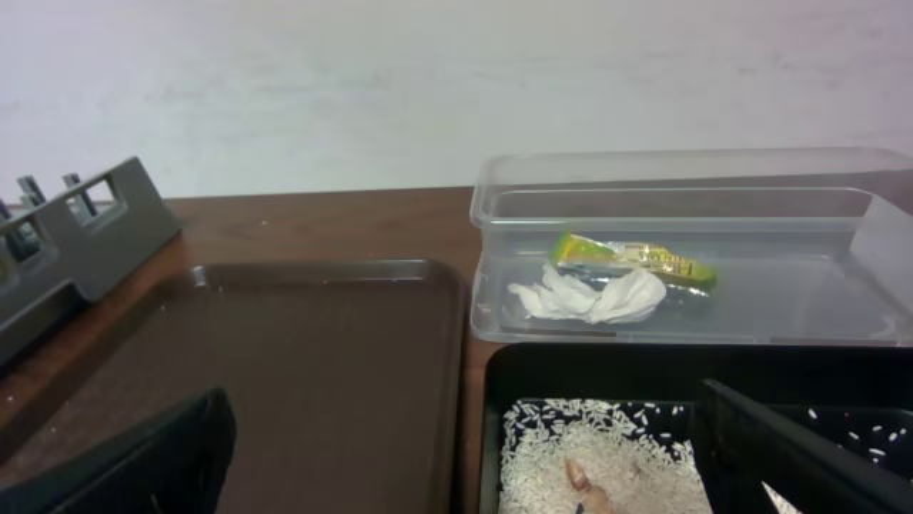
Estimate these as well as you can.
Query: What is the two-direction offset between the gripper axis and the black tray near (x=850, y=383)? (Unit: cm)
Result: Right 23.7 cm; down 11.2 cm.
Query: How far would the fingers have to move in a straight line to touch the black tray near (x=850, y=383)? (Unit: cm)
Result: About 30.0 cm.
